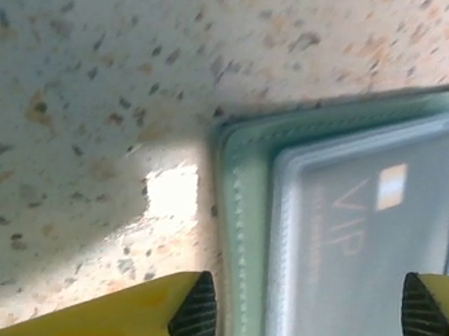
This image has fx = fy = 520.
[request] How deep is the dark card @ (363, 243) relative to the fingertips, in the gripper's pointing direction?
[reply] Close to 34 mm.
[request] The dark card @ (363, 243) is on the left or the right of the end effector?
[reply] Right!
